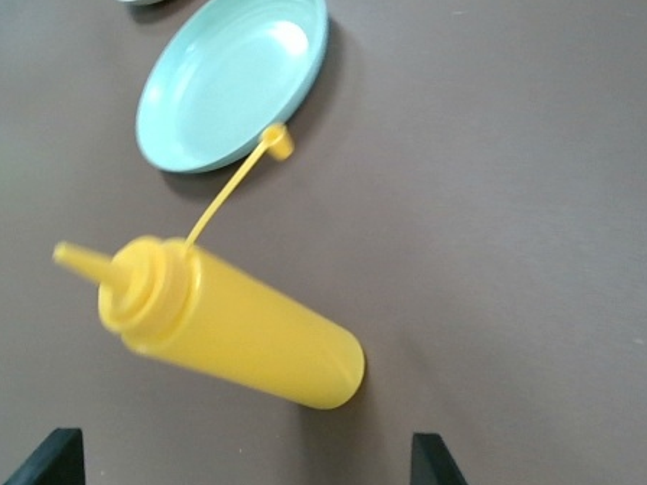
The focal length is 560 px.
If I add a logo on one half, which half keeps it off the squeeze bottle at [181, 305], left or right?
Right

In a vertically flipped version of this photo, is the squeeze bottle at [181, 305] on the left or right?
Left

